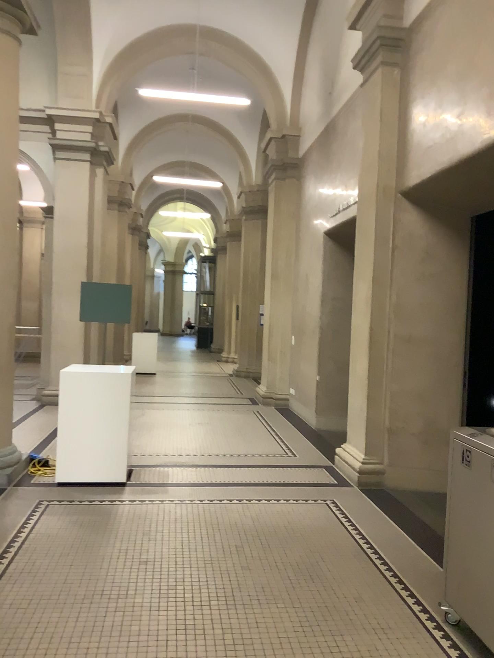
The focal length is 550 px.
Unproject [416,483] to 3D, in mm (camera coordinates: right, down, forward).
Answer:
(1550, 1466, 4980)

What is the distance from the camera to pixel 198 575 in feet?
10.5

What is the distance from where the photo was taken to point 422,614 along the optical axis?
2877 millimetres

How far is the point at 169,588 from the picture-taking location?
3.04 m

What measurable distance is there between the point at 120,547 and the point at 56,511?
0.84 m

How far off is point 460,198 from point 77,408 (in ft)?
12.2

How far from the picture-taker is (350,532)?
12.9 ft

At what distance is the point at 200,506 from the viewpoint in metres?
4.35

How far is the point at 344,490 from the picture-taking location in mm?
4855

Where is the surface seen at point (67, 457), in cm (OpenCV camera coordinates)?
(-157, 119, 482)

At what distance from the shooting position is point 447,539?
9.24 ft

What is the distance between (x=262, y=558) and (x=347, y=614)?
738mm

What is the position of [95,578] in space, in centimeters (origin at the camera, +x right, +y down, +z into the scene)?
(-86, 146, 312)

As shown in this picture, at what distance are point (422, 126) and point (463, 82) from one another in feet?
2.29

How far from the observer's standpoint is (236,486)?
4.88 m

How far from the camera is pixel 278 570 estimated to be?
3316mm
